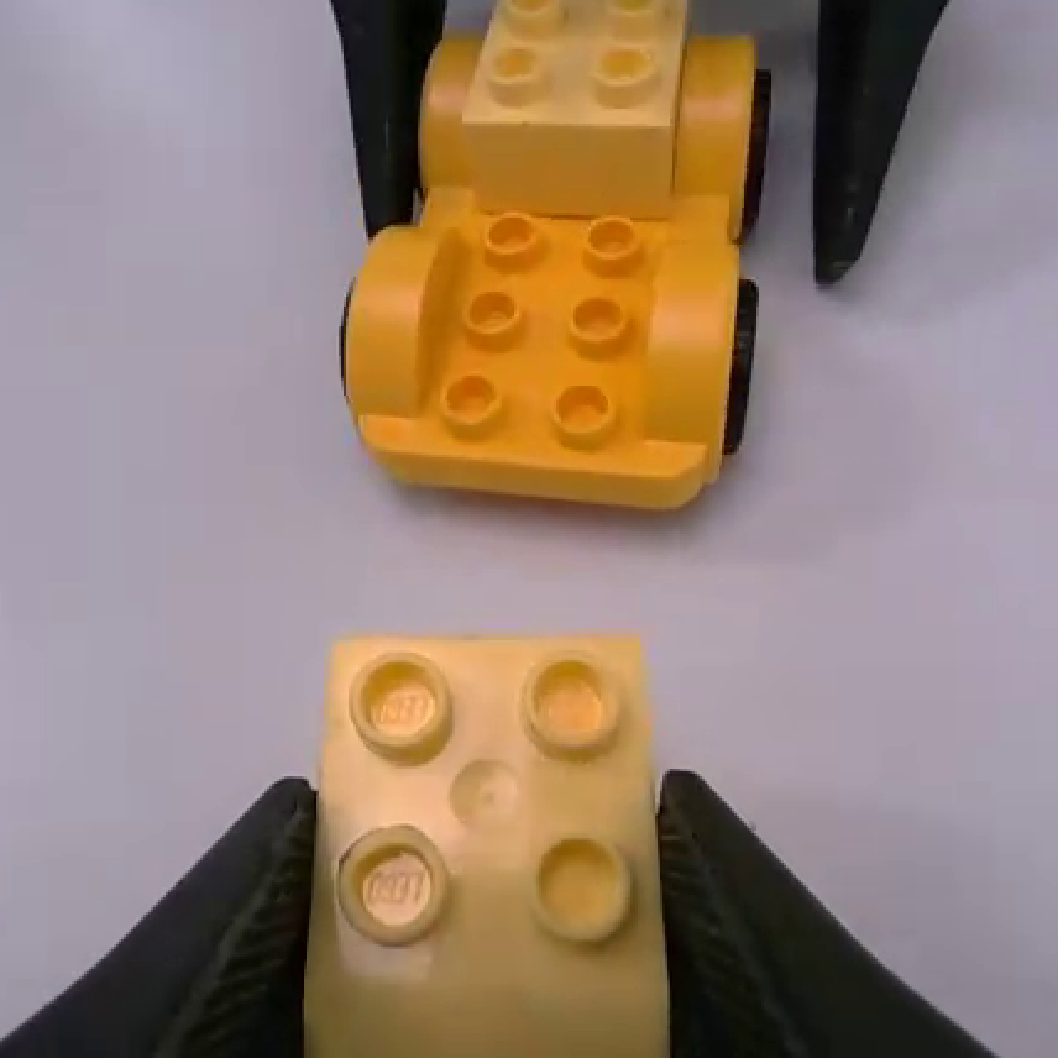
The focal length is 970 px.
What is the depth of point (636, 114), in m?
0.141
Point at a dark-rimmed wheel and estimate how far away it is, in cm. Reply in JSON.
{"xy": [737, 401], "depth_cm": 13.5}
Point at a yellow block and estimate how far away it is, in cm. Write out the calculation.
Position in the image: (485, 896)
Edge pixels: (317, 847), (656, 847)
Size in pixels = 656 - 317 = 339 px
True size ~ 3.0 cm
Depth = focal length * true size / size in pixels = 970 * 3.0 / 339 = 8.6 cm
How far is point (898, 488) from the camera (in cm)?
14.6
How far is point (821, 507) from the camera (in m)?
0.146
